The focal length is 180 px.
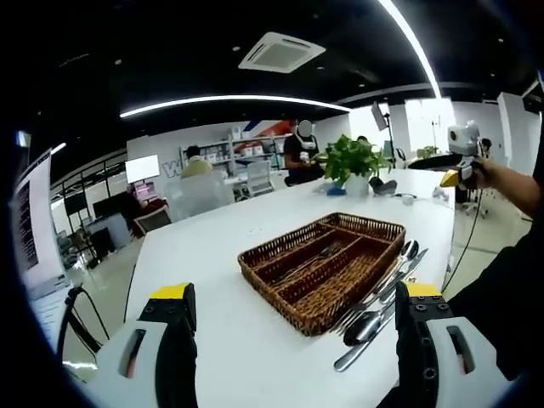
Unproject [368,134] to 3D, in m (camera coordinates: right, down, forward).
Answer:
(2.184, -2.002, 4.217)

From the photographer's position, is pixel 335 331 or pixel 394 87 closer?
pixel 335 331

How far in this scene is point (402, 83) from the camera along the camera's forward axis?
2999 mm

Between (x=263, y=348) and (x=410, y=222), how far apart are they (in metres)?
0.56

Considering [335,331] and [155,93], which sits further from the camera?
[155,93]

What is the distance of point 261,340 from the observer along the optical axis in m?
0.22

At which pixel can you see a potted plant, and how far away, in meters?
[350,161], 0.822 meters

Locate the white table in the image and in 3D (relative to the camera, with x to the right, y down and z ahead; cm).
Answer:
(212,246), at (-24.4, 12.5, 54.4)

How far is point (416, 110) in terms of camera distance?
3280 millimetres

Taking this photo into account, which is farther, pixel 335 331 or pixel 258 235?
pixel 258 235

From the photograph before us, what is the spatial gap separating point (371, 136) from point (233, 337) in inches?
199.17

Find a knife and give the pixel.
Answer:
(346,361)

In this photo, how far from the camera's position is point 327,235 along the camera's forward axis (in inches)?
17.68

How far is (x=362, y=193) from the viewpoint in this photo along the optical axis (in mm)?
865

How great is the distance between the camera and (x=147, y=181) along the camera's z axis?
7.370ft

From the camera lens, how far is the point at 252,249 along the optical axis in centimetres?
41.0

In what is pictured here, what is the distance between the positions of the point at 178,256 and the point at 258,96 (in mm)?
4024

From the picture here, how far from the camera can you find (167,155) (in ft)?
11.38

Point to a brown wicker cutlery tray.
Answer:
(255, 265)

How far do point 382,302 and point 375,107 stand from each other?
2.16 meters

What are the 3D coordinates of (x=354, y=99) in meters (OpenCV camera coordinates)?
(1.854, -3.028, 4.040)
